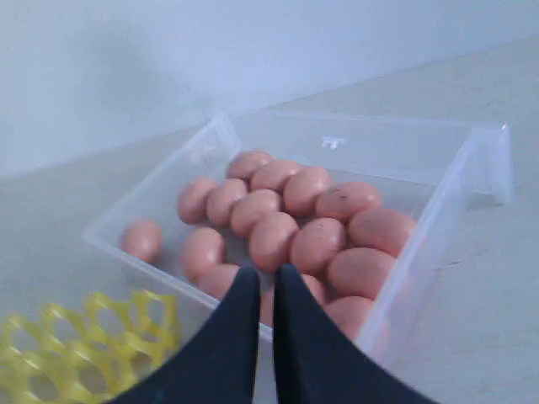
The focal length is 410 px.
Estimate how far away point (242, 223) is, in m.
0.400
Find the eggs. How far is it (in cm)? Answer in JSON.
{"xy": [274, 240], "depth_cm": 35.5}
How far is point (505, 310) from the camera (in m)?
0.281
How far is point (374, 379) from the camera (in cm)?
6.7
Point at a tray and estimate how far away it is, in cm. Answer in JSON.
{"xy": [85, 341], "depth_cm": 35.2}
